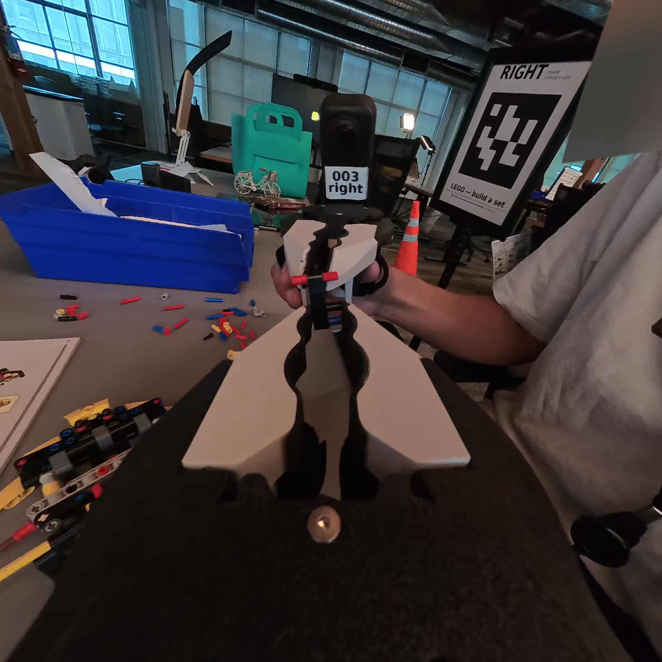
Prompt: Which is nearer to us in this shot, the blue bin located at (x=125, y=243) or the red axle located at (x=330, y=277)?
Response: the red axle

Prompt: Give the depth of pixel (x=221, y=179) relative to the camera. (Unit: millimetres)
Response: 1341 millimetres

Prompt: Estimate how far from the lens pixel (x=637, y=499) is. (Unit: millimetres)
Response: 222 millimetres

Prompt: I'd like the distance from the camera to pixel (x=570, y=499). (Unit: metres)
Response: 0.271 metres

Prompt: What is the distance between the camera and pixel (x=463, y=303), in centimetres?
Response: 38.9 centimetres

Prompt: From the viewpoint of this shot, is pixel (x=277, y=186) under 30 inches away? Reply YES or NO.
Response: NO

